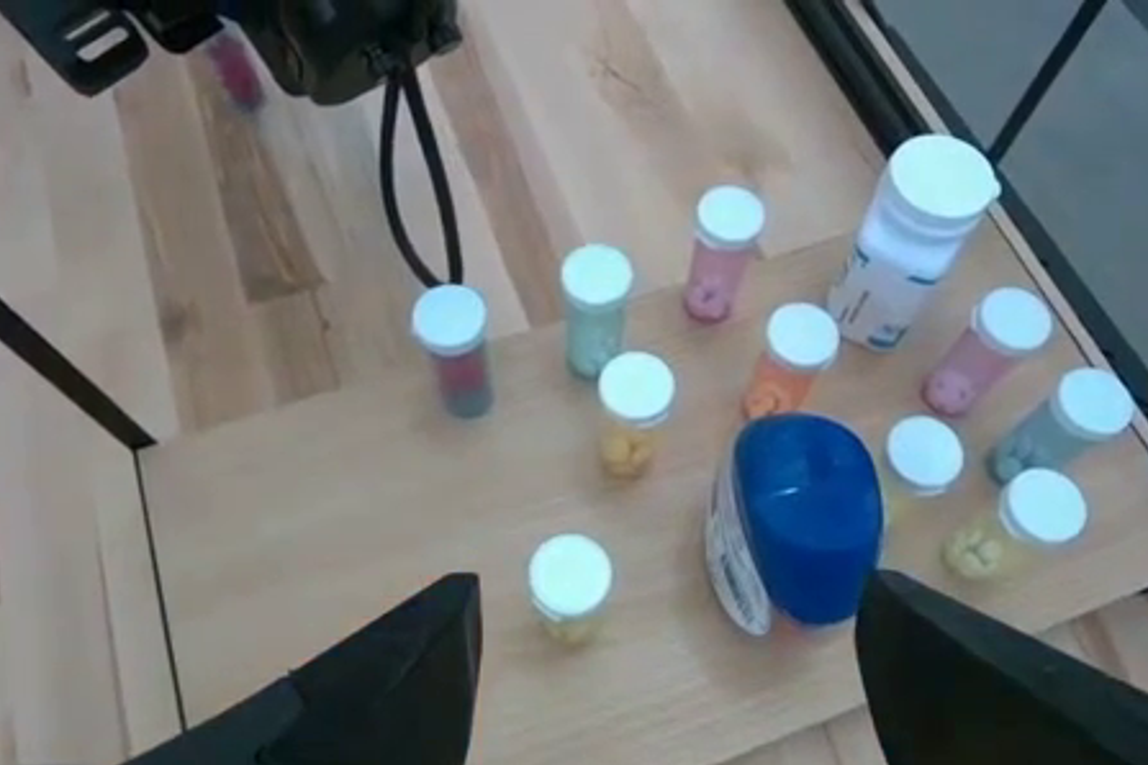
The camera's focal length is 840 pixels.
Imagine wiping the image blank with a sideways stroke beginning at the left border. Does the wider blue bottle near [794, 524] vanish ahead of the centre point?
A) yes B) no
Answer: B
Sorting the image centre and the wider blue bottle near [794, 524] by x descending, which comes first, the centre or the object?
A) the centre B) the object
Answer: B
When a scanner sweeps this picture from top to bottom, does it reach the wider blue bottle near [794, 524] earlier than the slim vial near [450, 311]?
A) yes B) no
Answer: B
